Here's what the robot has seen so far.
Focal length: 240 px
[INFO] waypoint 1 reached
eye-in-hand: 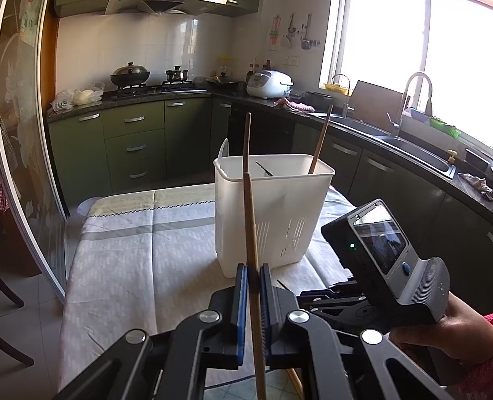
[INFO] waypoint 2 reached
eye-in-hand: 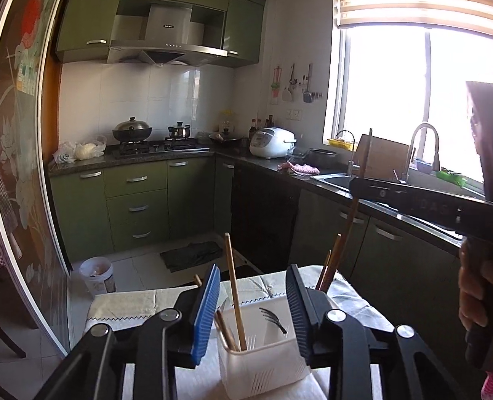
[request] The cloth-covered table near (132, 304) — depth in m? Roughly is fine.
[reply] 0.41 m
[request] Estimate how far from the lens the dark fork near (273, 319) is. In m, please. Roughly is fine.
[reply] 0.26 m
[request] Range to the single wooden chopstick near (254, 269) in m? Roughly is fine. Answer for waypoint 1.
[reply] 0.12 m
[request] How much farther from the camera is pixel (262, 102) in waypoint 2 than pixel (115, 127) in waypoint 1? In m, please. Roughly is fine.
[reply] 0.63 m
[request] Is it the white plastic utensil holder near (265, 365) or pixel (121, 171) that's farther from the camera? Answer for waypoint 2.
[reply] Pixel (121, 171)
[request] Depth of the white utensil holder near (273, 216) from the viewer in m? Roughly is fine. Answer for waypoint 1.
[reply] 0.28 m
